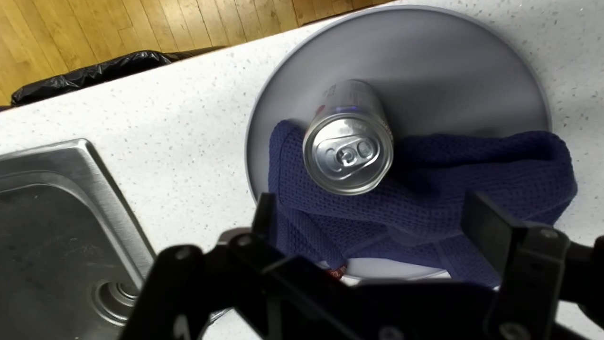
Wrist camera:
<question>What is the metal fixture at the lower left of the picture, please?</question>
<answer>A stainless steel sink</answer>
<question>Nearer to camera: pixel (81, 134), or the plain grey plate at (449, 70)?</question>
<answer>plain grey plate at (449, 70)</answer>
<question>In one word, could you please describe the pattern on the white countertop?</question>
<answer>Speckled</answer>
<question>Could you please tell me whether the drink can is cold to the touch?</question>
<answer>I'm sorry, but I can't tell how cold the can is from a photo.</answer>
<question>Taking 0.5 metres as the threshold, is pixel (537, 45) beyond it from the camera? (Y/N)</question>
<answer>N</answer>
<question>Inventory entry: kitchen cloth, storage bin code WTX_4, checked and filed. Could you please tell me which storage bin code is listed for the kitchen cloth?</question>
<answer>Bin code WTX_4</answer>
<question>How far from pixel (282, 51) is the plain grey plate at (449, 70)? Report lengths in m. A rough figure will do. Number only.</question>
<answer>0.14</answer>
